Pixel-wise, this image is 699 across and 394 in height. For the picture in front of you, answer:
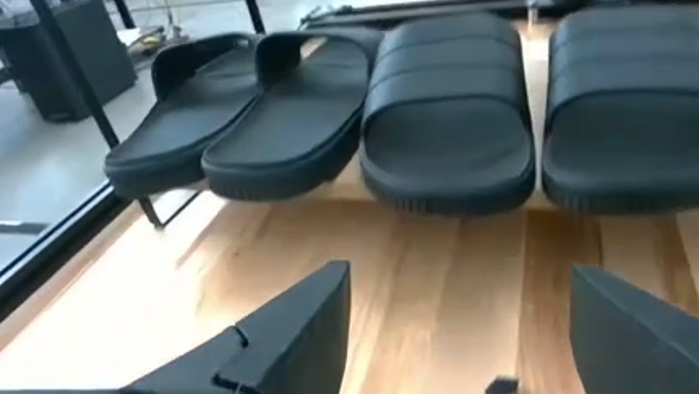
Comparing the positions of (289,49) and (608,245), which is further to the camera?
(289,49)

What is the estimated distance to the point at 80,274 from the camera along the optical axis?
38.7cm

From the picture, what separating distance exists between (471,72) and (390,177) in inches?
3.04

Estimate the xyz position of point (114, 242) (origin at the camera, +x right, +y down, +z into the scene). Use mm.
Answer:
(-172, 34, 413)

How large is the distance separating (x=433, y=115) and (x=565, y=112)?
70mm

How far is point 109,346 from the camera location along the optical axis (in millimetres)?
319

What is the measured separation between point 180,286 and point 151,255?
5.2 cm

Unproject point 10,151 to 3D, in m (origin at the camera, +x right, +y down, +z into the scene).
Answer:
(-1.899, -0.258, 3.230)

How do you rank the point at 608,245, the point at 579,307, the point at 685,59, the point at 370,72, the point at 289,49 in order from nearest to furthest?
the point at 579,307 < the point at 685,59 < the point at 608,245 < the point at 370,72 < the point at 289,49

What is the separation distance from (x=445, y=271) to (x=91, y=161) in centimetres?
296.0

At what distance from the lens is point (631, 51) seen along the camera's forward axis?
25.9 centimetres

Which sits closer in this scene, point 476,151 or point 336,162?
point 476,151

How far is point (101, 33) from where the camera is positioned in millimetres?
3464

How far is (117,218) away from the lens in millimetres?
444

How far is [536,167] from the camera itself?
0.26 metres

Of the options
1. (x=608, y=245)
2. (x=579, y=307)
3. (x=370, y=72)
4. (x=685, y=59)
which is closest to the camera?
(x=579, y=307)

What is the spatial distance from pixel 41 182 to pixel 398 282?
9.622 ft

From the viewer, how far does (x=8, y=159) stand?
314.4 cm

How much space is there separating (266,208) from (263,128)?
8.4cm

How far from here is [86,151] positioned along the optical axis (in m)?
3.03

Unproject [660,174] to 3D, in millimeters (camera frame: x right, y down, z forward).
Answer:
(141, -10, 221)

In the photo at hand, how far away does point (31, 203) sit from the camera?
2636 millimetres

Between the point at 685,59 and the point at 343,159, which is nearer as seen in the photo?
the point at 685,59
